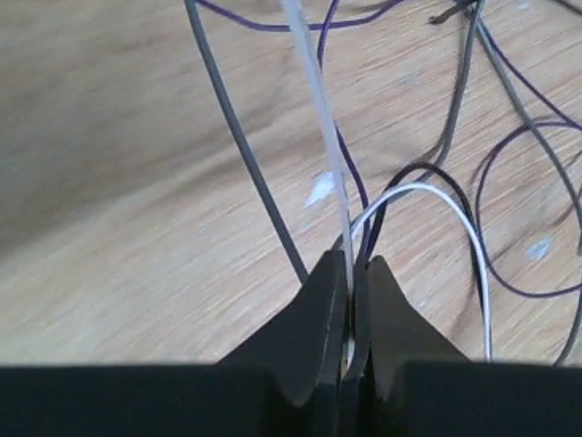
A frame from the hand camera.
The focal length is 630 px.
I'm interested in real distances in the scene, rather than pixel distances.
Input: Measure the straight-line distance from the spot at [302, 128] to the spot at [531, 322].
Output: ~5.8 inches
Input: Estimate how far the spot at [136, 3] lies from the spot at [149, 66] in the physical scene.
Output: ~0.7 inches
Input: The spot at [18, 268] is how far from the spot at [334, 39]?
Output: ~4.8 inches
Input: I need to know if the spot at [18, 268] is closer than 13 inches to the camera. Reply YES or NO.
Output: YES
